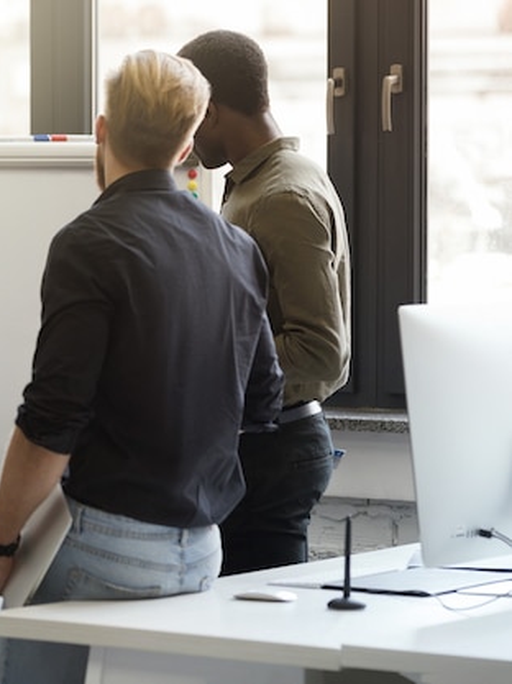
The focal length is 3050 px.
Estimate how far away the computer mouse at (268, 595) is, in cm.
538.0
